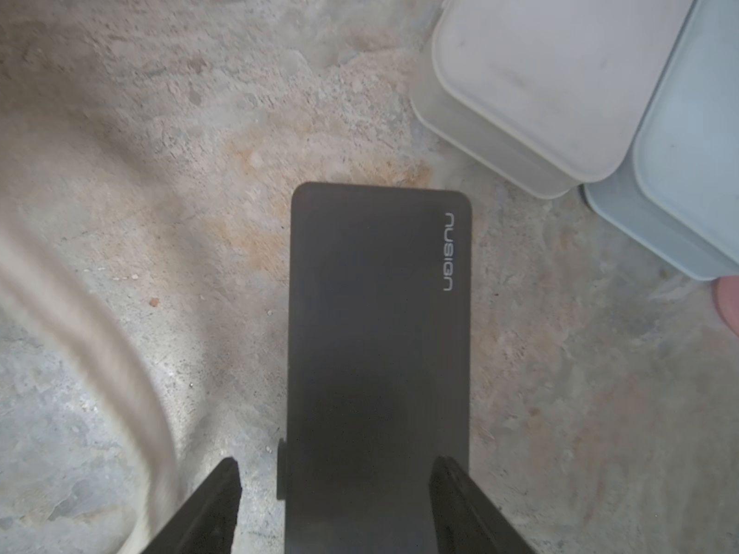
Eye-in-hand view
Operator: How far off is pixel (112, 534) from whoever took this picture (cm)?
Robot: 11.0 cm
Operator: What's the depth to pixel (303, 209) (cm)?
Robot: 11.3 cm
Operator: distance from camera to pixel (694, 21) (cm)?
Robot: 15.6 cm
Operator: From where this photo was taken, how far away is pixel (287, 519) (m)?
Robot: 0.106 m
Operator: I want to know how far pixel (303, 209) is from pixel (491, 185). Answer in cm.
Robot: 9.4 cm
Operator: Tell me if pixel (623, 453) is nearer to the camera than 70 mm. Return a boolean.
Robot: false
